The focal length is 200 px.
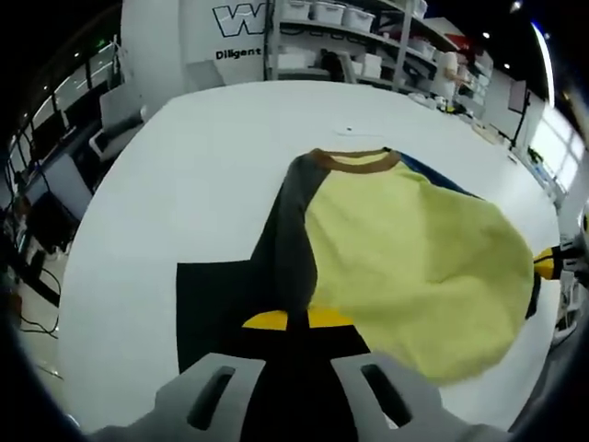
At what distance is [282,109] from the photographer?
15.59 inches

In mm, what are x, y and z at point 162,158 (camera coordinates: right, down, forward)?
(-225, -102, 252)

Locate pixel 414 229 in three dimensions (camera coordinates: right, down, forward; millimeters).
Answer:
(119, 9, 176)

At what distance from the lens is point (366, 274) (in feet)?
0.460

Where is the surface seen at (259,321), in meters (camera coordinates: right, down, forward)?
(-0.020, 0.050, 0.086)

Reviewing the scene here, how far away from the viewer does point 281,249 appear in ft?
0.482

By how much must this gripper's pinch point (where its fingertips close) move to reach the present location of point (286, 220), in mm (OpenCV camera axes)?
(-8, -51, 41)

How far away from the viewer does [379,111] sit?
0.461 metres

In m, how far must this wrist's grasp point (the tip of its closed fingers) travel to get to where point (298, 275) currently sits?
0.014

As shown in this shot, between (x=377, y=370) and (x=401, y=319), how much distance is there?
84 mm

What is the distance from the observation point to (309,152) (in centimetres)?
24.9

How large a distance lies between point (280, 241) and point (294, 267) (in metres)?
0.026

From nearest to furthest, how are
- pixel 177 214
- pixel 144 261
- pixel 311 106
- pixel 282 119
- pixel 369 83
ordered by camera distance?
pixel 144 261, pixel 177 214, pixel 282 119, pixel 311 106, pixel 369 83

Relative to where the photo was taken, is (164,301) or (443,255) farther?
(443,255)

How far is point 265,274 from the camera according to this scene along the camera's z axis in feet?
0.465

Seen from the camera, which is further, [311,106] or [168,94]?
[168,94]

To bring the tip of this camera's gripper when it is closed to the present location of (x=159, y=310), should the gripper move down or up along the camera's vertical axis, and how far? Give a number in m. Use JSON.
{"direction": "down", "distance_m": 0.021}

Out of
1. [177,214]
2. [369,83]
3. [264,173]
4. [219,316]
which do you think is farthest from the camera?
[369,83]

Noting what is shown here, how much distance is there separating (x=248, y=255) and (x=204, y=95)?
2.289ft

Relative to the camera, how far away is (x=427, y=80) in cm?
210.3

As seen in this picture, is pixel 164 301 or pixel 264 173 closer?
pixel 164 301

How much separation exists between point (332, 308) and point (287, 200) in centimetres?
10.4

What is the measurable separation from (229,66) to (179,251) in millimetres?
2459

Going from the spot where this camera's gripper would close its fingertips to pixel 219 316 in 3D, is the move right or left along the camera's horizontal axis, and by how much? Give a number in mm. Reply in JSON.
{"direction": "left", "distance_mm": 54}

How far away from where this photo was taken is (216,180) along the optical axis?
0.710 ft

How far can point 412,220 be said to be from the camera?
185 mm

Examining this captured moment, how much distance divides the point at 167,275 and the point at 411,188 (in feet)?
0.947
